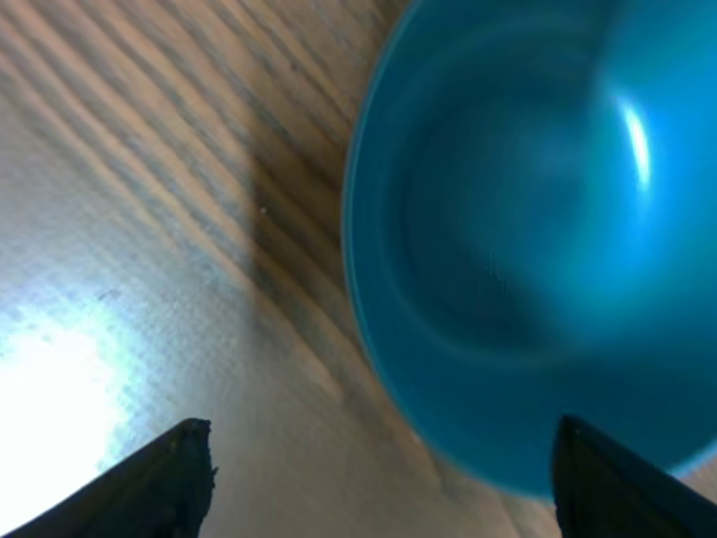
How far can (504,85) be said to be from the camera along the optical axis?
182 millimetres

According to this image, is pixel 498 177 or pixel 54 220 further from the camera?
pixel 498 177

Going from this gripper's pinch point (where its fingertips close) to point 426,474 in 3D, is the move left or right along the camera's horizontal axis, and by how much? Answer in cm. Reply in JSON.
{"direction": "right", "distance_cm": 2.7}

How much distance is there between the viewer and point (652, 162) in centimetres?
19.6

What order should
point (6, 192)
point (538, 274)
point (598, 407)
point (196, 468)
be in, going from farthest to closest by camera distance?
point (538, 274) → point (598, 407) → point (6, 192) → point (196, 468)

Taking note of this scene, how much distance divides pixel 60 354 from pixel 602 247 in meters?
0.209

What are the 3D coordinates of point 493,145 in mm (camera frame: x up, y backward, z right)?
(48, -187, 52)

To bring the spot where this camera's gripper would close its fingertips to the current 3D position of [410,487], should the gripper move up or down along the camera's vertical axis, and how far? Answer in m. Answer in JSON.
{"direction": "down", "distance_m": 0.057}

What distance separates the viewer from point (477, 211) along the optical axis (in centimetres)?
18.9

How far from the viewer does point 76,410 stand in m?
0.162

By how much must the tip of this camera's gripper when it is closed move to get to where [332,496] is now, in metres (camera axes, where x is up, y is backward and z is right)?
(-0.056, -0.096, -0.012)

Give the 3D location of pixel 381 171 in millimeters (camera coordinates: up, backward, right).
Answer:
(34, -167, 8)

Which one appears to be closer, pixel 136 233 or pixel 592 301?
pixel 136 233

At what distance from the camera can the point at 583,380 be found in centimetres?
18.8

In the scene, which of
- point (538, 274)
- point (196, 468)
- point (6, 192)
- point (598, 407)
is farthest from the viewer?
point (538, 274)

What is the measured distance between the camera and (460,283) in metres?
0.192

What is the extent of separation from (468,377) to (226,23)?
14.9cm

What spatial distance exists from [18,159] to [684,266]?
0.239 meters

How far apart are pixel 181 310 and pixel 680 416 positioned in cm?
17.5

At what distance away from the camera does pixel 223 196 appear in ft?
0.541

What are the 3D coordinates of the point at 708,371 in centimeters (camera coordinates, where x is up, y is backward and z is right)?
(-3.6, -16.8, 12.5)

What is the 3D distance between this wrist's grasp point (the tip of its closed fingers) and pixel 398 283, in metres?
0.091

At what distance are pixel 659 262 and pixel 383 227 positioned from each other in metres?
0.119

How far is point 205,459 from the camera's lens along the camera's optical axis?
95 mm

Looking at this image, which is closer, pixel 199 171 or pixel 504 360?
pixel 199 171

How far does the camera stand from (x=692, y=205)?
188 mm

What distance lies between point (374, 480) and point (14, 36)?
194mm
